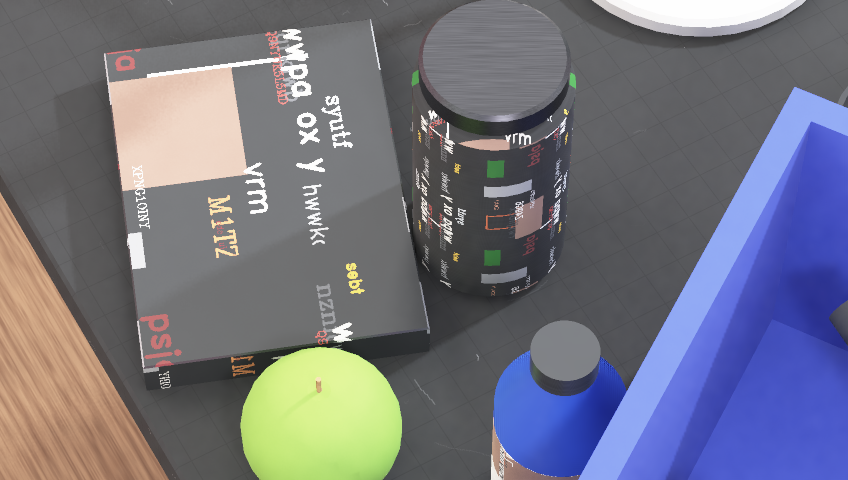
**please estimate depth for the box at (262, 203)
I need it in cm.**
about 140 centimetres

**Tell me the distance between the camera and the jar at (491, 146). I need it in cm.**
about 128 centimetres

**What distance separates the bottle at (553, 406) from the camera (cm)?**
about 122 centimetres

**Work out how far point (432, 47) is from the camera's viewpoint. I need it in cm.**
about 129 centimetres

**distance from camera to point (314, 455) (cm)?**
about 128 centimetres

